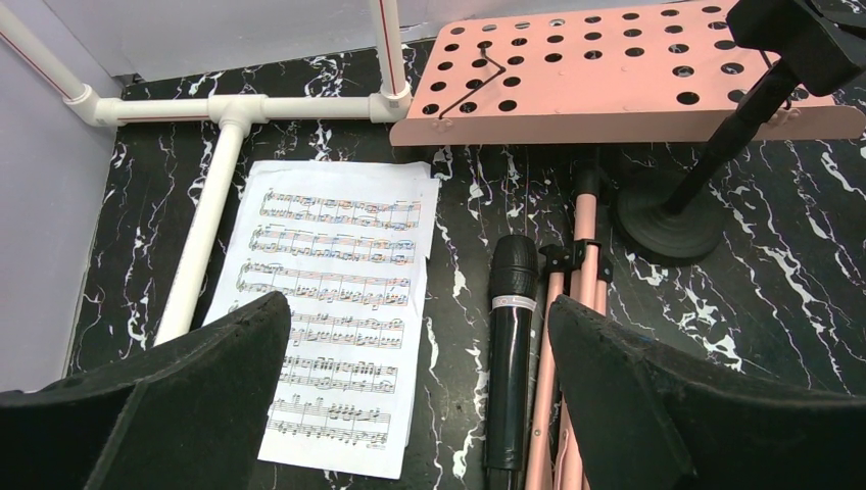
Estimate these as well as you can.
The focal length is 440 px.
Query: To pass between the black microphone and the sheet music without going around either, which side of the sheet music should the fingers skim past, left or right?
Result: right
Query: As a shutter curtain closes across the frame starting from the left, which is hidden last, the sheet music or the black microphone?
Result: the black microphone
